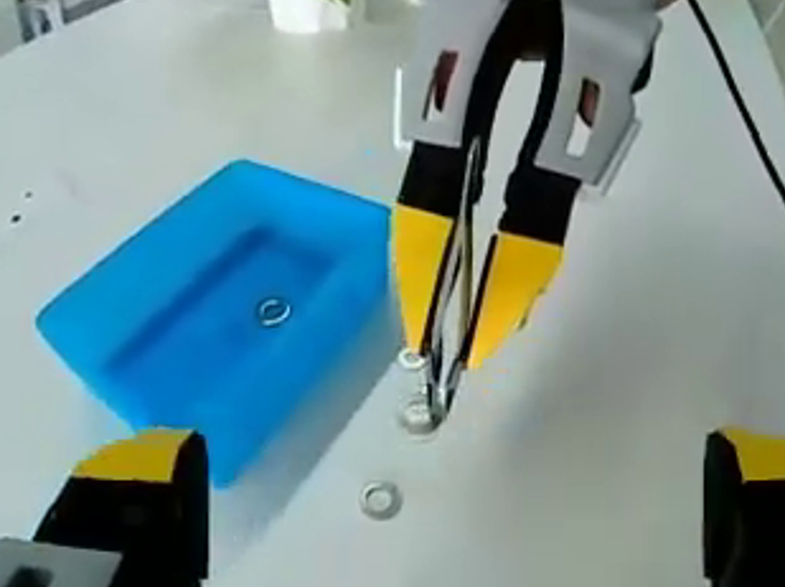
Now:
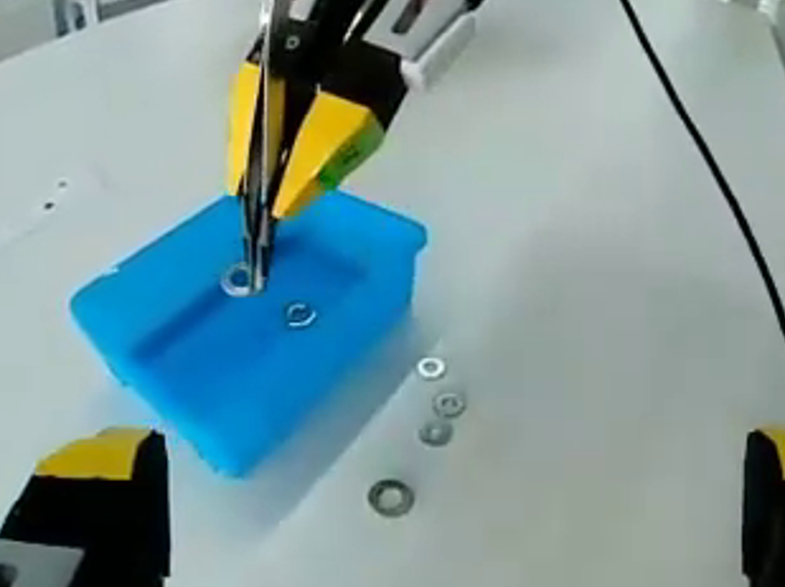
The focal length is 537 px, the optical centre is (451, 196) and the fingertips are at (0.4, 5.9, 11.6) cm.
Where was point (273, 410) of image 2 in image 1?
[252, 414]
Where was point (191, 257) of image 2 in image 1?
[159, 260]
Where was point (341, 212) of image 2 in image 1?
[307, 200]
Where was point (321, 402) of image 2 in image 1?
[302, 402]
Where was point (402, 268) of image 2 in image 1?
[375, 253]
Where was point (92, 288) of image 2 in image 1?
[60, 301]
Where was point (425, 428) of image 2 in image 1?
[411, 423]
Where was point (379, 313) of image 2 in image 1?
[355, 304]
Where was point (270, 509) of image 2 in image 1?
[258, 515]
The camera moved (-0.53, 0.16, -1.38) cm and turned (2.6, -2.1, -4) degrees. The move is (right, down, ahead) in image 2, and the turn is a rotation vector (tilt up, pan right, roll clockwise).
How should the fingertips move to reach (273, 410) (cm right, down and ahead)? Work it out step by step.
Match in image 1: (252, 414)
Lens distortion: too large to triangulate
Depth by eye ≈ 21.2 cm
Right of the camera ≈ -7.8 cm
Down from the camera ≈ 9.3 cm
Offset = (right, down, depth) − fingertips = (-7.8, 9.3, 21.2) − (0.4, 5.9, 11.6) = (-8.2, 3.4, 9.6) cm
Between the fingers? no
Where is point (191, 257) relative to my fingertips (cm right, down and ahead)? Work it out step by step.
Match in image 1: (159, 260)
Lens distortion: too large to triangulate
Depth by eye ≈ 28.7 cm
Right of the camera ≈ -15.2 cm
Down from the camera ≈ 3.6 cm
Offset = (right, down, depth) − fingertips = (-15.2, 3.6, 28.7) − (0.4, 5.9, 11.6) = (-15.6, -2.3, 17.1) cm
Between the fingers? no
